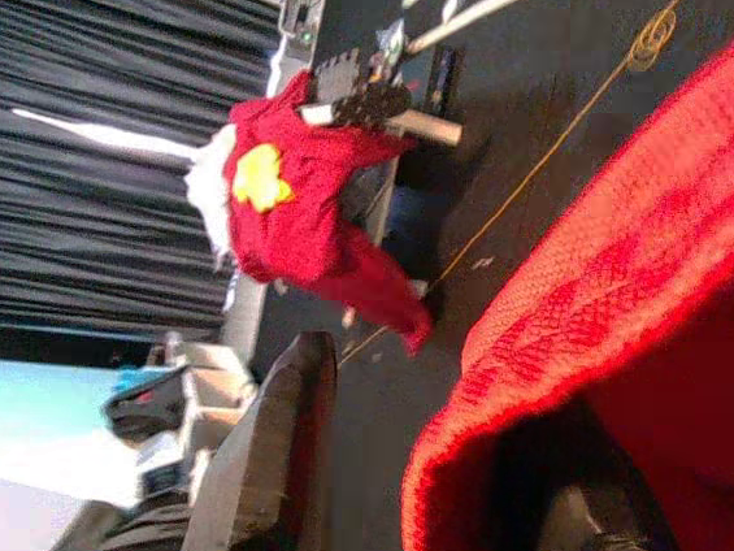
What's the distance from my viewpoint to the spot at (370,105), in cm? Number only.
104.2
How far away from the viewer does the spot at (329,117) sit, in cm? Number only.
107.9
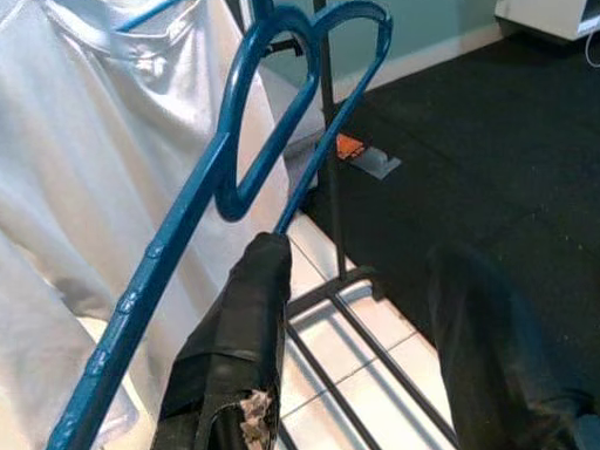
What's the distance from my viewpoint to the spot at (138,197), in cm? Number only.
42.7
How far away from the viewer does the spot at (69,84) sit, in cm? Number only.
34.7
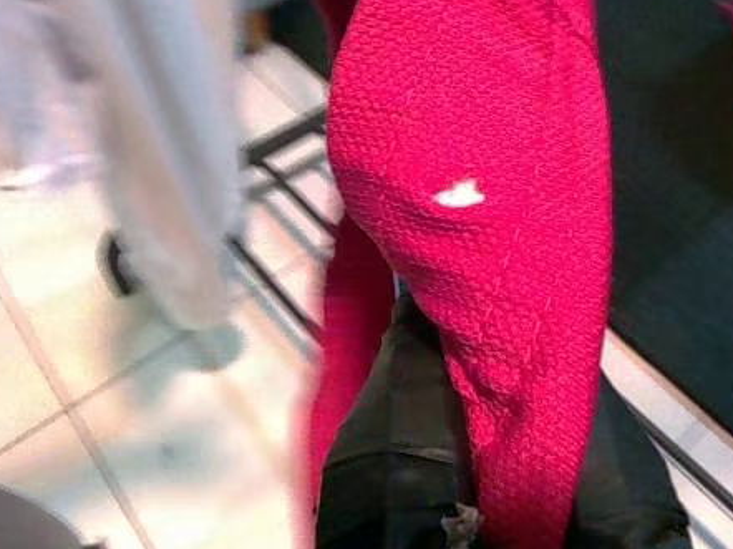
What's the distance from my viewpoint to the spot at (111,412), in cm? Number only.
89.3
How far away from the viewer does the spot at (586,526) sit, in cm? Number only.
5.9
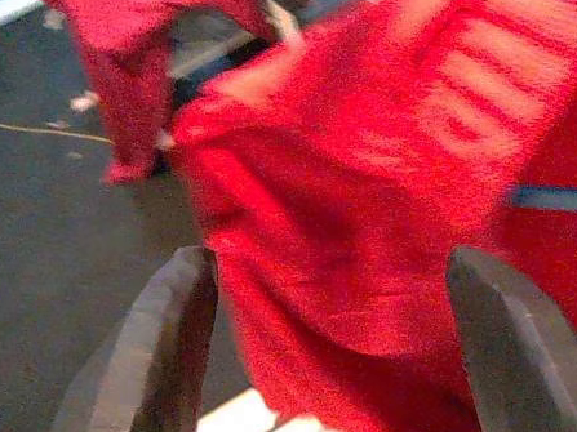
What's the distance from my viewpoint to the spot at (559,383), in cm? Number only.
6.7
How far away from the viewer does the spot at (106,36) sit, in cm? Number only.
104.3
